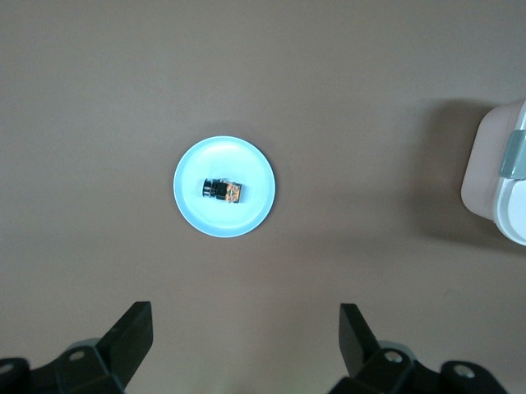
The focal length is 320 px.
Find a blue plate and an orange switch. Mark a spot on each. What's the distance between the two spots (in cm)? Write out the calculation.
Blue plate: pixel (251, 213), depth ≈ 59.9 cm
Orange switch: pixel (223, 191), depth ≈ 56.8 cm
Gap across the image ≈ 6.3 cm
Depth gap = 59.9 - 56.8 = 3.1 cm
Distance = √(gap across the image² + depth gap²) = √(6.3² + 3.1²) = 7.0 cm
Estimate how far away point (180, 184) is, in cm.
59.2
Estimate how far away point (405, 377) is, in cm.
9.5
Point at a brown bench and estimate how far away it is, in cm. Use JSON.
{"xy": [99, 98], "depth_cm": 58.3}
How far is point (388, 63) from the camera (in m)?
0.55
